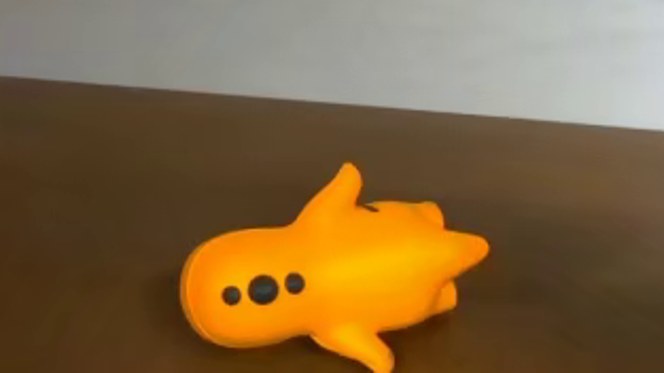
At what distance from the camera does pixel (x=425, y=325) appear, in millimetres? No need to be exact. Reply in plain English.
Pixel (x=425, y=325) appears at a camera distance of 365 mm.
What's the distance to pixel (x=355, y=181) from the camera position, in millimetres? No need to be exact. Reply in plain English.
From where the picture was taken, pixel (x=355, y=181) is about 348 mm away.
Need to know how much deeper pixel (x=281, y=155) is than pixel (x=41, y=244). Report lengths in millimetres. No need to be exact. Reply in plain English.
Subtracting the depth of pixel (x=41, y=244) from that of pixel (x=281, y=155) gives 102 mm.
Would pixel (x=518, y=263) be farther from the viewpoint than pixel (x=380, y=280)? Yes or no?
yes
Taking depth into account, what's the distance between pixel (x=518, y=263) and pixel (x=355, y=181), in millimetres? No need to be exact. Reply in plain English.
A straight line from pixel (x=518, y=263) to pixel (x=355, y=181) would be 130 mm long.
Distance of pixel (x=255, y=164) from the lens, in millimetres? No need to be exact. Reply in plain English.
The distance between the camera and pixel (x=255, y=164) comes out to 540 mm.
